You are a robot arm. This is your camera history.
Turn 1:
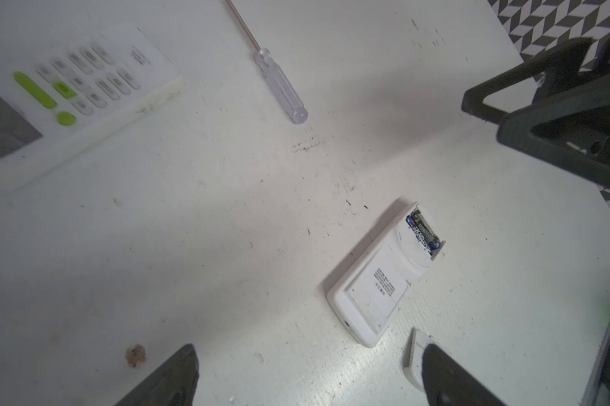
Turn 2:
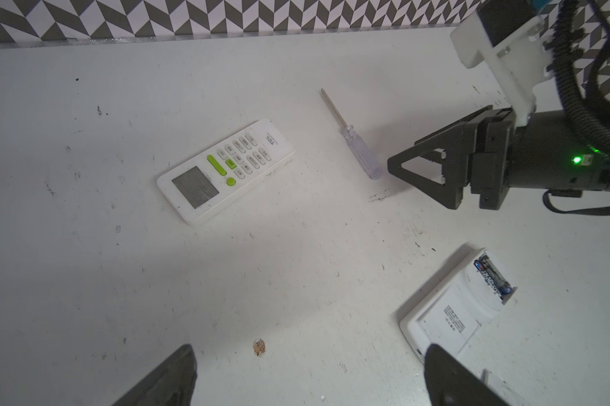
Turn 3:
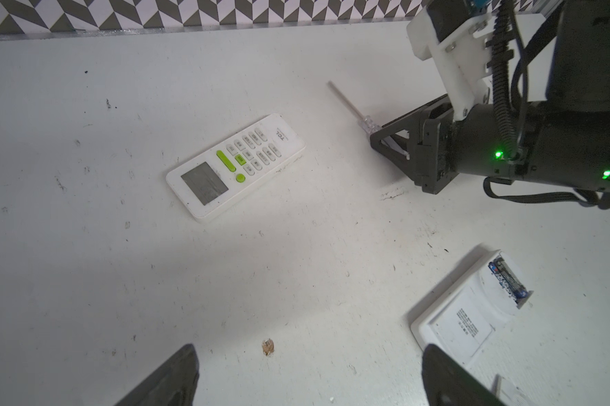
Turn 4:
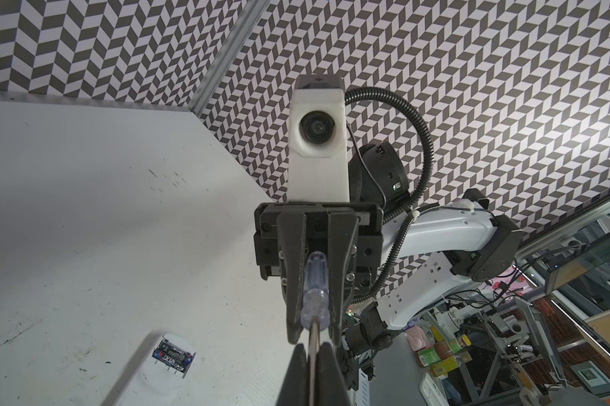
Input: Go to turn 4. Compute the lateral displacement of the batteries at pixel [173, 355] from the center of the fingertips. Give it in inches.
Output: Left: 6.6 inches.
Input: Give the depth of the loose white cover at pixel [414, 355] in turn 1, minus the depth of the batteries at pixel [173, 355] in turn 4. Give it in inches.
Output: -3.7 inches.
